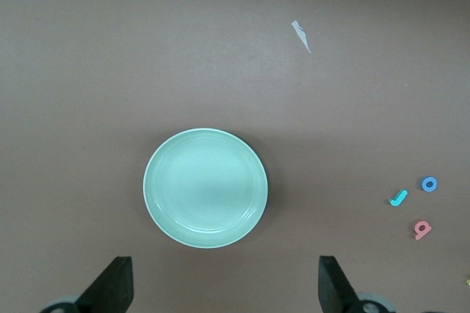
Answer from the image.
Prompt: Up or down, and how much, to bring the fingers in line with the paper scrap at pixel 295,24 in the wrist camera picture? In cm, please.
Response: 21.7 cm up.

Prompt: How far apart sideways are the gripper tips and the green plate at pixel 205,181, and in what direction? In cm, please.
Response: 5.8 cm left.

Prompt: With respect to the gripper, is the paper scrap at pixel 295,24 located on the left or on the right?
Response: Right.

Prompt: What's the camera depth reading for the green plate at pixel 205,181? In cm, please.
Response: 51.8 cm.

Prompt: How far forward of the tool tip is the paper scrap at pixel 295,24, along the tool axis? In cm, please.
Response: 33.9 cm.

